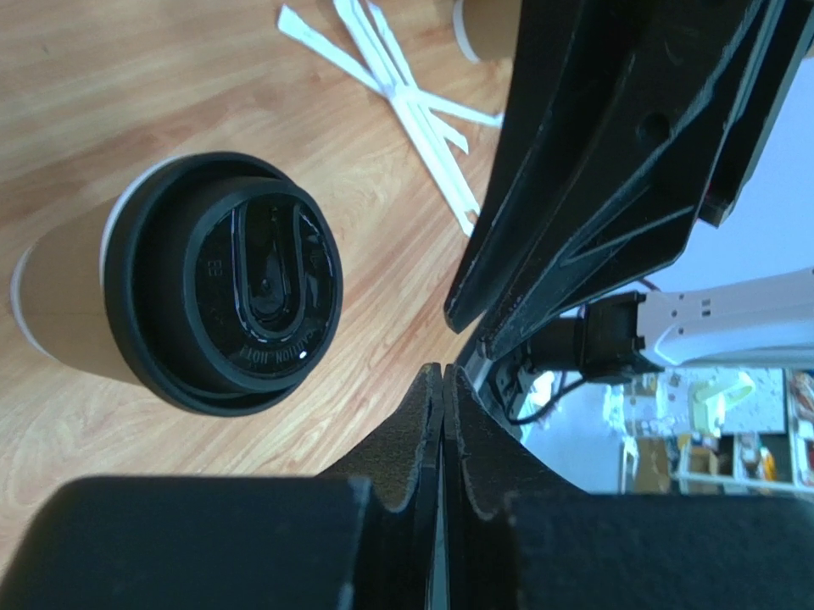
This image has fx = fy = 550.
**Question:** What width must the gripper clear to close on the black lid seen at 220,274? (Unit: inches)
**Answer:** Maybe 3.2 inches.

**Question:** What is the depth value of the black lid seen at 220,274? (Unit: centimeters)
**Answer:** Estimated at 16.7 centimeters.

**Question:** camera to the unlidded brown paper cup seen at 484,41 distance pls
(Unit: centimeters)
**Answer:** 52.8 centimeters.

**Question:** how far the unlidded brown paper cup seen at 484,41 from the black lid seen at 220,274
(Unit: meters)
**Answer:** 0.451 meters

